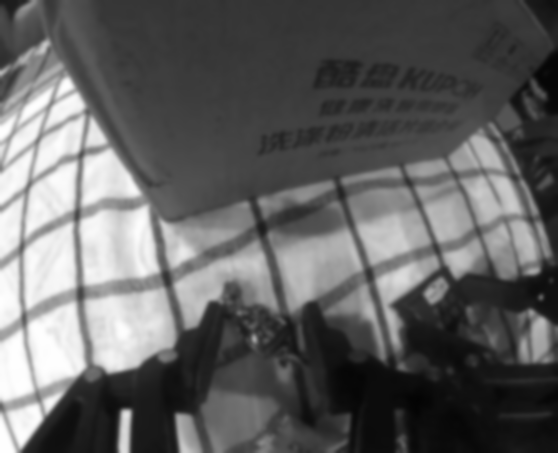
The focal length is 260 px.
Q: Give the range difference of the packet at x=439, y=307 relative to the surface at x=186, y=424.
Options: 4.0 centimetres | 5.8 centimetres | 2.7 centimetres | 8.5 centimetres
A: 2.7 centimetres
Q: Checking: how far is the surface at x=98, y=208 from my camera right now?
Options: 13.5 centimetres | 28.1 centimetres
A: 13.5 centimetres
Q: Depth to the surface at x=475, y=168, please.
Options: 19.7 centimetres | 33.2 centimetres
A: 19.7 centimetres
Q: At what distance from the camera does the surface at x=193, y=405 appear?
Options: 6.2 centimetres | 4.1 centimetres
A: 6.2 centimetres
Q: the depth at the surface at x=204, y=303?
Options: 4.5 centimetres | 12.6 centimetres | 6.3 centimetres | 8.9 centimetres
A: 12.6 centimetres
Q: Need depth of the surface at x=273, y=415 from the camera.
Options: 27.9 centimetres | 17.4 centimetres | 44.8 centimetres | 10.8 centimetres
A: 10.8 centimetres
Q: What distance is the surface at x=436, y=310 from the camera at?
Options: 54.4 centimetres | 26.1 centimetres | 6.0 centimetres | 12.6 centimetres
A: 12.6 centimetres
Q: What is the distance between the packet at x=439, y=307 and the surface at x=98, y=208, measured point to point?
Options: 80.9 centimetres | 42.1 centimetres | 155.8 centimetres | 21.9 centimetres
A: 21.9 centimetres
